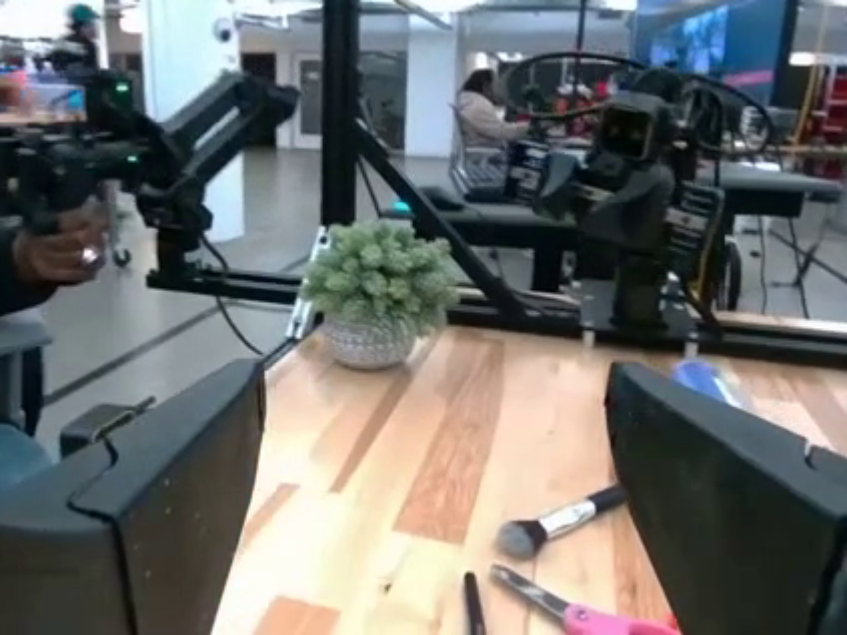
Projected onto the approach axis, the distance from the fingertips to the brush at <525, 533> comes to 0.21 metres.
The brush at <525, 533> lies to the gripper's right.
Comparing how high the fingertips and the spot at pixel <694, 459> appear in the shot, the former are higher.
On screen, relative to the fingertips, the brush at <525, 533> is lower.
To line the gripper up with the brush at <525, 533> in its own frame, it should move 0.08 metres right and 0.22 metres down.
